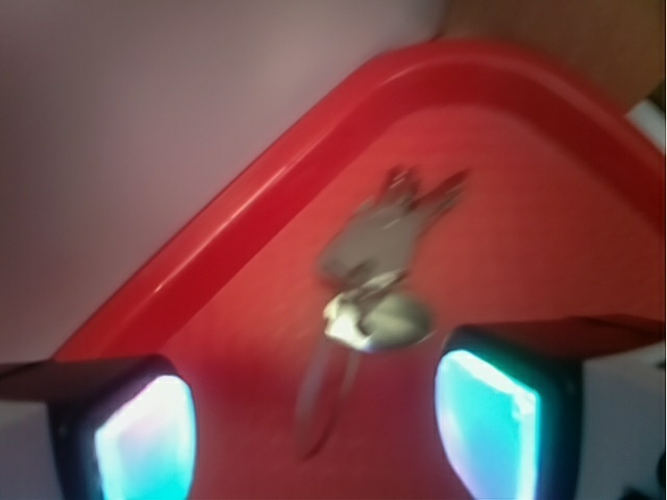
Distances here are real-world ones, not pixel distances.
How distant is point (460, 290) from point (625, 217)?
69 millimetres

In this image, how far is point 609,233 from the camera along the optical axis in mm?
113

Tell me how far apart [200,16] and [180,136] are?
0.03 meters

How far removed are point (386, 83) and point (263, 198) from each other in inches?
2.33

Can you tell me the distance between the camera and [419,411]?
10.4cm

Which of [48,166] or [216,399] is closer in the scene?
[48,166]

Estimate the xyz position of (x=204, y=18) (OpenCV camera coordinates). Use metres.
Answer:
(-0.025, -0.053, 0.073)

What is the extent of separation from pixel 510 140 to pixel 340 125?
65 mm

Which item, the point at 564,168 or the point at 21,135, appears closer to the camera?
the point at 21,135

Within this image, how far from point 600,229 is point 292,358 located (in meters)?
0.12

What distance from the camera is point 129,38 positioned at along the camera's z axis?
65 mm

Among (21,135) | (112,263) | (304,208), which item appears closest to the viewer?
(21,135)

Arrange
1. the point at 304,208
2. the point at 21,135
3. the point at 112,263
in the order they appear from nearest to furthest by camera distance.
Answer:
the point at 21,135
the point at 112,263
the point at 304,208

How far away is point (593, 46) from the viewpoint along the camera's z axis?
10.0 cm

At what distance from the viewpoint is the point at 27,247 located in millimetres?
79

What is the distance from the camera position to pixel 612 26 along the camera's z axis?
91 mm

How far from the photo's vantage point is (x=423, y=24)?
0.12 m

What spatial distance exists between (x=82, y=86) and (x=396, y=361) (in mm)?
109

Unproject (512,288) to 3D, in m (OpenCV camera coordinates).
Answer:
(0.065, 0.011, 0.111)

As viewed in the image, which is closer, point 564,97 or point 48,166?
point 48,166

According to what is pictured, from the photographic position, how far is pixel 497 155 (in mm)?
123

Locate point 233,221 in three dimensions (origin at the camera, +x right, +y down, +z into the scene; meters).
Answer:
(-0.027, -0.011, 0.111)

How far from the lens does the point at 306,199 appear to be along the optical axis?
123mm
